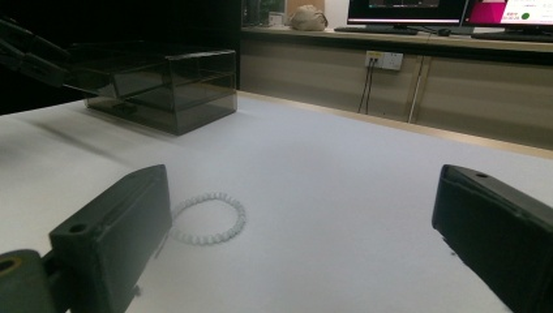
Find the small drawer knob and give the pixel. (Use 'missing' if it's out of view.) missing
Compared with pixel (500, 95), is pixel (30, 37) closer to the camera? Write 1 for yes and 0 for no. 1
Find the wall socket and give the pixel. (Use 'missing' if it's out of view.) (384, 61)
